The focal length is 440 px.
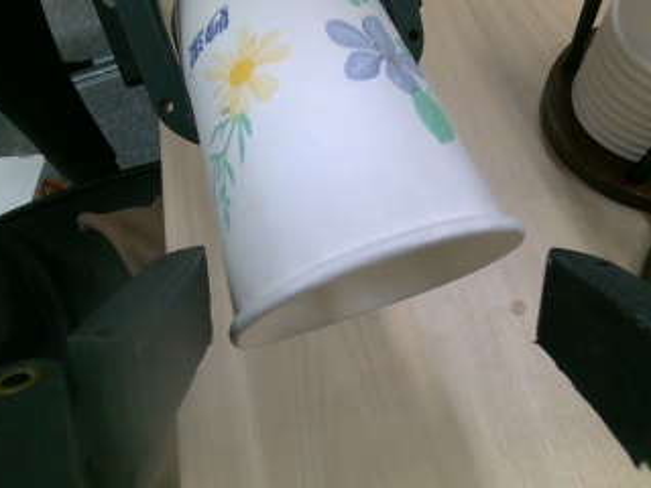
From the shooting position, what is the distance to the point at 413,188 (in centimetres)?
7.0

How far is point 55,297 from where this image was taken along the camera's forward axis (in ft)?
0.965

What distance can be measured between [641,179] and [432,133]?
150mm

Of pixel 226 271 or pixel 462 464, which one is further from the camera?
pixel 462 464

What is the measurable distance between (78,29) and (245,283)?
1.660 meters

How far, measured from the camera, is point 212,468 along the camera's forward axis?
0.175 meters

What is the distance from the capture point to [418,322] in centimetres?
18.5

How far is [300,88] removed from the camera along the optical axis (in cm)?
8.0

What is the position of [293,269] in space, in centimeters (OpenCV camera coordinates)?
(-0.5, 0.4, 6.8)

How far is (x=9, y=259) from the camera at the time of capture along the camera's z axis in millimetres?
306

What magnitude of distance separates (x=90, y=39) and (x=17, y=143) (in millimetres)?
394

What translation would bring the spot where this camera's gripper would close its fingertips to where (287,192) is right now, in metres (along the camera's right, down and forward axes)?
(-0.017, -0.015, -0.039)

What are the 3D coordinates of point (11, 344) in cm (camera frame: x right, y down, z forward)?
(-18.3, 5.9, 25.9)

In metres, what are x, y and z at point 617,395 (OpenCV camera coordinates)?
(0.049, 0.025, 0.072)

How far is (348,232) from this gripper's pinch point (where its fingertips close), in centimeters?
4.7

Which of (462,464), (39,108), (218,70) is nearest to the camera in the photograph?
(218,70)

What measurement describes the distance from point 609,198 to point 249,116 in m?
0.178

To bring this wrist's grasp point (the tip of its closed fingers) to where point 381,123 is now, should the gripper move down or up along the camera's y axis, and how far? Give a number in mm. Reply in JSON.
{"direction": "up", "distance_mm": 27}

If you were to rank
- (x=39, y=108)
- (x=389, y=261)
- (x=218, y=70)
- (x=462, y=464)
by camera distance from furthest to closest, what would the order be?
1. (x=39, y=108)
2. (x=462, y=464)
3. (x=218, y=70)
4. (x=389, y=261)

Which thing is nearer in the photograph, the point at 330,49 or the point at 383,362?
the point at 330,49

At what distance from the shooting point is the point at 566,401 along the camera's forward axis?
16.4 centimetres

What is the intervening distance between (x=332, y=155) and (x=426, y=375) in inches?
5.09

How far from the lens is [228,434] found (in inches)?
7.06

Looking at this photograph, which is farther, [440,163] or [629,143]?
[629,143]

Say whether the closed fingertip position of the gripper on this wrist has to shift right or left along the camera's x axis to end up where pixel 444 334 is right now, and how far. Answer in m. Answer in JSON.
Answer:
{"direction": "right", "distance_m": 0.038}

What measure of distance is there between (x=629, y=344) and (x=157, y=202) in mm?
340

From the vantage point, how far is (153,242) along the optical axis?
0.319 m
